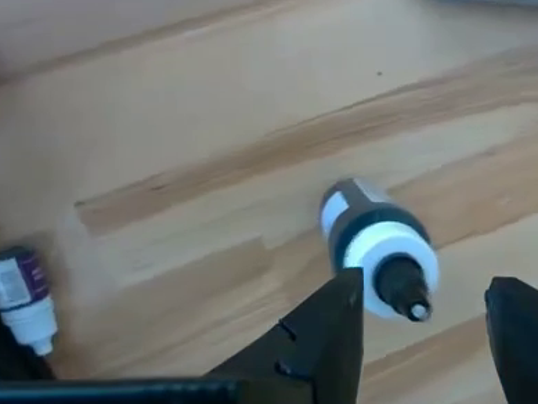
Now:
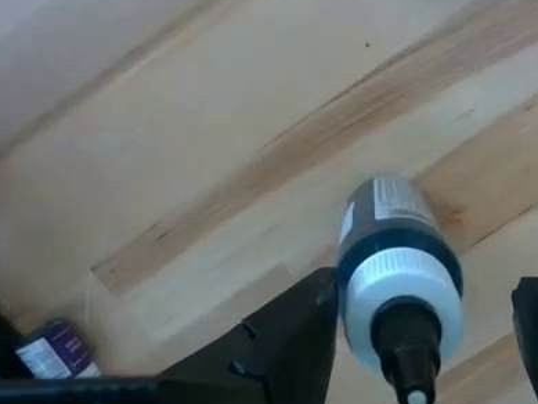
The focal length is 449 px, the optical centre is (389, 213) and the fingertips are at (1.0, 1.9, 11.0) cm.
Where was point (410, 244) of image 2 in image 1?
[402, 221]
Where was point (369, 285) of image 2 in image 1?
[374, 243]
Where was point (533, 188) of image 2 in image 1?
[476, 218]
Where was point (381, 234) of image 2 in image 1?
[379, 211]
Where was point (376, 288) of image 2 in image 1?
[380, 245]
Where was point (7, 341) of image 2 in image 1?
out of view
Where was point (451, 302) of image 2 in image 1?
[433, 262]
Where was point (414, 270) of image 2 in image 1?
[409, 236]
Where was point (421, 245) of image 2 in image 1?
[410, 224]
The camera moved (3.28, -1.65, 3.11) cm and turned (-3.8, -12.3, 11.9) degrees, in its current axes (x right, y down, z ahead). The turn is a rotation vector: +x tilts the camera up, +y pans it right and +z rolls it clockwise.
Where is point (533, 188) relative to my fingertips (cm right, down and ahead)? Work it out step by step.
Same point in image 1: (476, 218)
Lens distortion: small
Corrected for the turn = (476, 218) rotated by (3.8, 12.3, -11.9) degrees = (578, 158)
Parallax in x = 578 - 533 = 45 px
Pixels from centre = 578 - 389 = 189 px
Depth = (focal length × move right - pixels from centre × move ahead) / parallax = (449 × 3.28 - 189 × 3.11) / 45 = (1472.72 - 587.79) / 45 = 884.93 / 45 = 19.7 cm
Right of the camera = (x - centre x) × depth / focal length = (533 - 389) × 19.7 / 449 = 6.3 cm
Down from the camera = (y - centre y) × depth / focal length = (188 - 213) × 19.7 / 449 = -1.1 cm
Offset = (right, down, depth) - fingertips = (6.3, -1.1, 19.7) - (1.0, 1.9, 11.0) = (5.3, -3.0, 8.7) cm
Would closing now pinch that exact spot? no
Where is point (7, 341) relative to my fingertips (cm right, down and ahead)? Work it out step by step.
Same point in image 1: out of view, so can't triangulate
Depth ≈ 18.0 cm
Right of the camera ≈ -15.5 cm
Down from the camera ≈ 5.2 cm
Offset = (right, down, depth) - fingertips = (-15.5, 5.2, 18.0) - (1.0, 1.9, 11.0) = (-16.5, 3.3, 7.0) cm
Would closing now pinch that exact spot? no
